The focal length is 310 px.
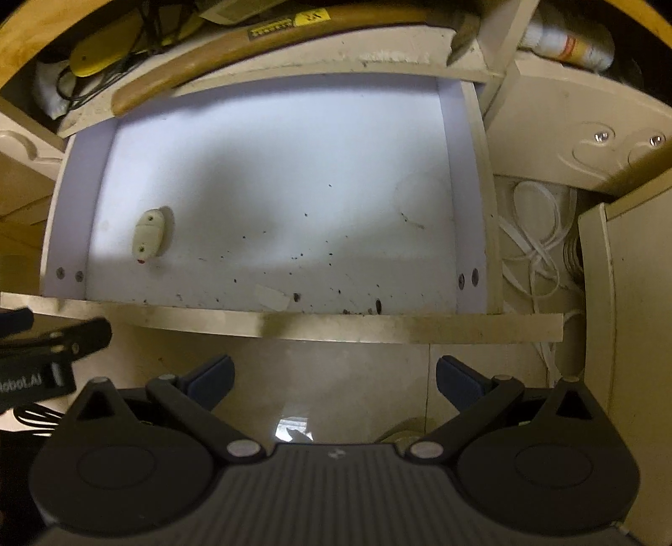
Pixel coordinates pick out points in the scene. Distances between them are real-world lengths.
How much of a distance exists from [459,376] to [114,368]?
0.46 m

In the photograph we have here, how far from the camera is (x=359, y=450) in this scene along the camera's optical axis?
0.182 feet

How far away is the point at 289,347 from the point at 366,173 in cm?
20.5

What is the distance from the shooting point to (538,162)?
9.90 inches

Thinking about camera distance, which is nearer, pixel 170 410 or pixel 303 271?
pixel 170 410

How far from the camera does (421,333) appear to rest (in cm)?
16.4

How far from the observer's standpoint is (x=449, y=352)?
0.33 meters

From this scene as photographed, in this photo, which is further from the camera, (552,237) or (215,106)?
(552,237)

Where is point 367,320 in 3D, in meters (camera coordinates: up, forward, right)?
(-0.021, 0.169, 0.018)

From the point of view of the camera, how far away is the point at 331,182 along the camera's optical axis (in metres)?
0.27

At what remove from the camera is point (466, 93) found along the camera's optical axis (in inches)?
7.81

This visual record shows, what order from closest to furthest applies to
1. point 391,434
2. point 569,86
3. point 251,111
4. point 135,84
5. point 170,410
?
point 170,410 → point 569,86 → point 135,84 → point 251,111 → point 391,434

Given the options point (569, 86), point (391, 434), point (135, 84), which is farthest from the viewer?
point (391, 434)

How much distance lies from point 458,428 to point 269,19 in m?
0.31

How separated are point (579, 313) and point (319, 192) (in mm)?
362

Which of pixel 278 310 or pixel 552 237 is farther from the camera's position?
pixel 552 237

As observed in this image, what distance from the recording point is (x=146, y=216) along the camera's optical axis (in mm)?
263

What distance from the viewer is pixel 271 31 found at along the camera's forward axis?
0.18 meters

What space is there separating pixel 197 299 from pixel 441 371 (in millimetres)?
226

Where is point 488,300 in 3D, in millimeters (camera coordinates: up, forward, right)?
(-11, 182, 98)

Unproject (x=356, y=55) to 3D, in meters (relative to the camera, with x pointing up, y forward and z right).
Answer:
(0.171, 0.190, 0.017)

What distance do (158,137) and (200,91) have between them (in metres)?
0.07

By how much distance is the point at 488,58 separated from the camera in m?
0.17
